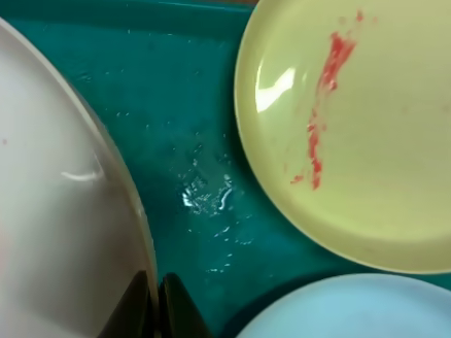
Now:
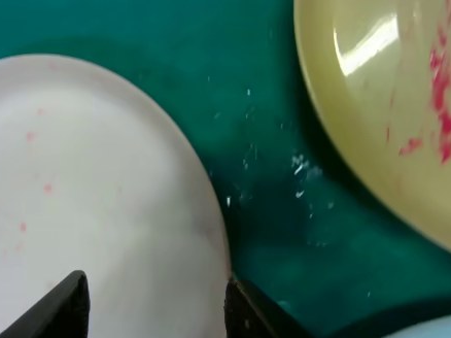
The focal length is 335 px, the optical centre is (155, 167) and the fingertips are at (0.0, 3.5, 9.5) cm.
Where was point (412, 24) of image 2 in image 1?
[299, 104]
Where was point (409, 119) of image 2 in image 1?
[296, 161]
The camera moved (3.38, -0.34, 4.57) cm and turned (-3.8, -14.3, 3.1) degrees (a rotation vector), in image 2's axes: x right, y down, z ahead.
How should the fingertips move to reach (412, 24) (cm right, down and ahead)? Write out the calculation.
Match in image 1: (299, 104)
Lens distortion: small
Corrected for the turn = (299, 104) rotated by (3.8, 14.3, -3.1) degrees = (411, 57)
Parallax in y = 57 − 24 = 33 px
Pixels from centre = 57 − 167 = -110 px
Depth = (focal length × move down − pixels from centre × move ahead) / parallax = (335 × (-0.34) − (-110) × 4.57) / 33 = (-113.9 − (-502.7)) / 33 = 388.8 / 33 = 11.8 cm
Right of the camera ≈ 9.2 cm
Down from the camera ≈ -5.1 cm
Offset = (right, down, depth) − fingertips = (9.2, -5.1, 11.8) − (0.0, 3.5, 9.5) = (9.2, -8.6, 2.3) cm
Between the fingers? no
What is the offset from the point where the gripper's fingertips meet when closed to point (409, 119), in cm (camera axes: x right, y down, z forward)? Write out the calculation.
Match in image 1: (296, 161)
Lens distortion: small
Corrected for the turn = (296, 161) rotated by (3.8, 14.3, -3.1) degrees = (408, 125)
Parallax in y = 125 − 119 = 6 px, too small to triangulate
Depth ≈ 12.0 cm
Right of the camera = (x − centre x) × depth / focal length = (409 − 155) × 12.0 / 335 = 9.1 cm
Down from the camera = (y − centre y) × depth / focal length = (119 − 167) × 12.0 / 335 = -1.7 cm
Offset = (right, down, depth) − fingertips = (9.1, -1.7, 12.0) − (0.0, 3.5, 9.5) = (9.1, -5.2, 2.5) cm
Between the fingers? no
